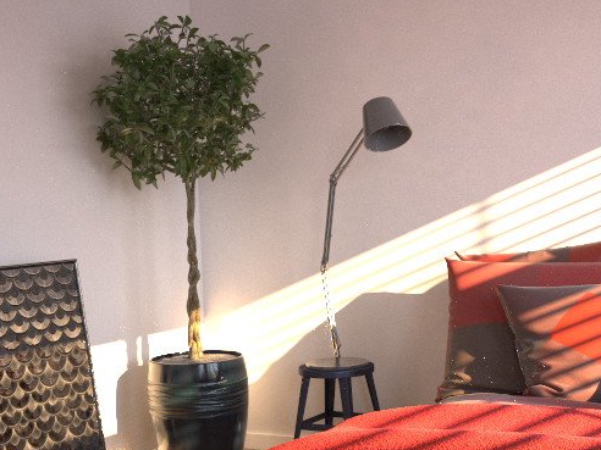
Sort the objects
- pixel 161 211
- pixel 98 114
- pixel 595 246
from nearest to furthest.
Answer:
pixel 595 246, pixel 98 114, pixel 161 211

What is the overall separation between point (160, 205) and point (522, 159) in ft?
5.66

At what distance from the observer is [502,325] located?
3.89 metres

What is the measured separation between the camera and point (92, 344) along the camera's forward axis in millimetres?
4751

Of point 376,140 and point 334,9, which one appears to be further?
point 334,9

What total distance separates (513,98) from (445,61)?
0.36 metres

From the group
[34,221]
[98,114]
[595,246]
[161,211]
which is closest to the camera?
[595,246]

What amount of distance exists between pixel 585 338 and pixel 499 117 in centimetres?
132

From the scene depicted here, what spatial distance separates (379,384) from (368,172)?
3.21 ft

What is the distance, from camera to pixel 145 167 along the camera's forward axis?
4.70 metres

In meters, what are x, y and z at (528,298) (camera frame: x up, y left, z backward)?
(-0.26, -0.81, -3.78)

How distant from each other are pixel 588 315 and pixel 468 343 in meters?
0.47

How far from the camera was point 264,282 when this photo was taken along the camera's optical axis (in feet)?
17.2

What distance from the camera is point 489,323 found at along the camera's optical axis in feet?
12.9

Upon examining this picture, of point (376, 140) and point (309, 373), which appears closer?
point (376, 140)

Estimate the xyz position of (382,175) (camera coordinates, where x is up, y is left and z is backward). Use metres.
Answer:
(0.23, -0.37, -4.90)

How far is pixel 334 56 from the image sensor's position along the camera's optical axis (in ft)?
16.4

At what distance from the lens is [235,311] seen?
535 cm

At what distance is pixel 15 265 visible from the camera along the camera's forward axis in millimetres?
4155

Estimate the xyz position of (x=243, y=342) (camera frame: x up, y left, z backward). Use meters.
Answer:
(-0.58, 0.28, -5.33)

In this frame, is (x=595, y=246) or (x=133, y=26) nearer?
(x=595, y=246)

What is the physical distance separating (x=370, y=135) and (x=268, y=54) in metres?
1.10

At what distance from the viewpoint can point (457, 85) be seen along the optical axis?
469 cm
